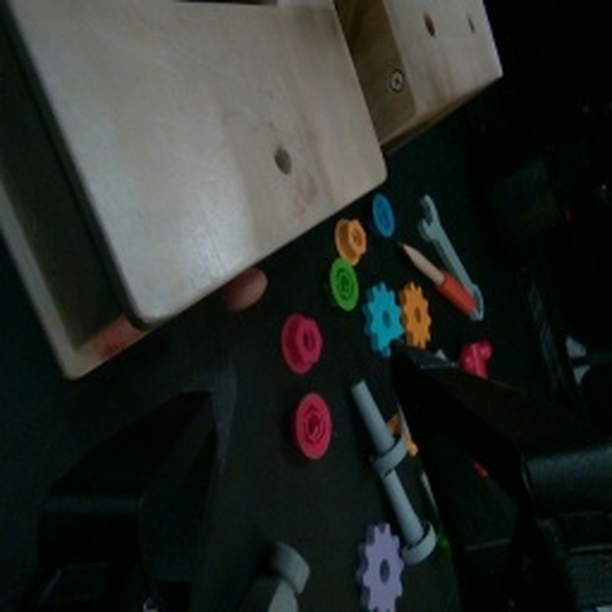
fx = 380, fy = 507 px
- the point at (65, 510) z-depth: 2.7 inches
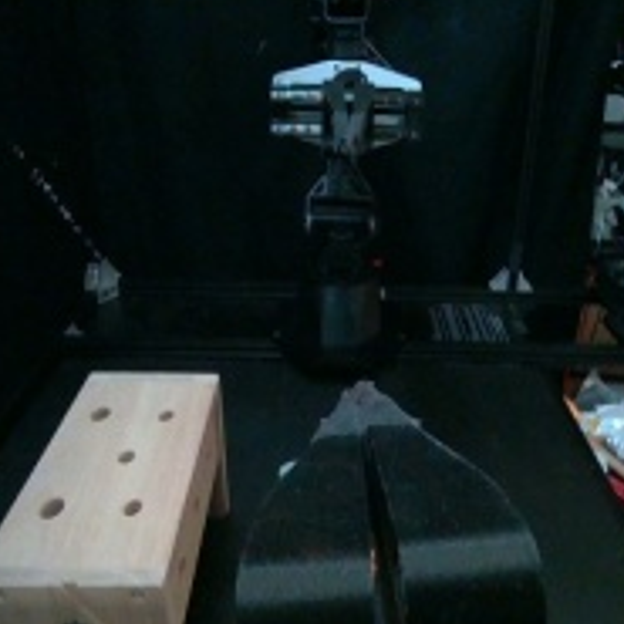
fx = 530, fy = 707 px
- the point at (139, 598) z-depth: 13.9 inches
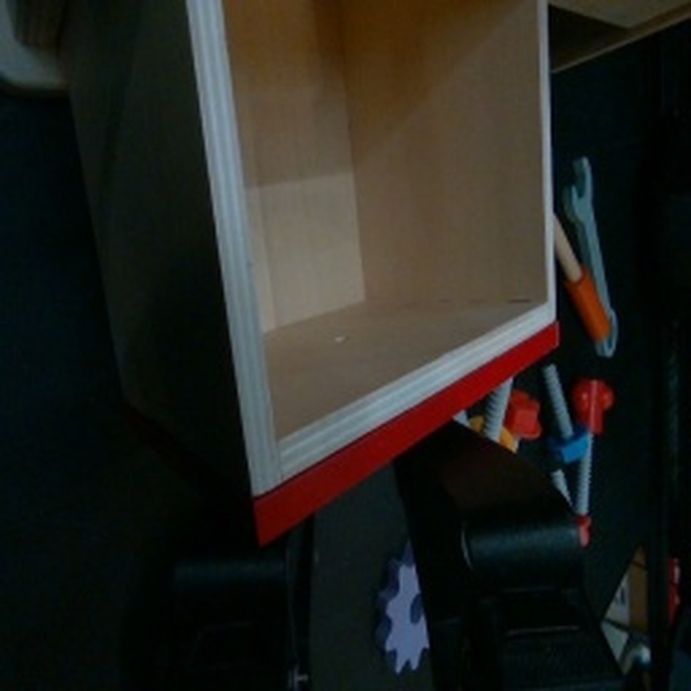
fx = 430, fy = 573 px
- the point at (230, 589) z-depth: 2.7 inches
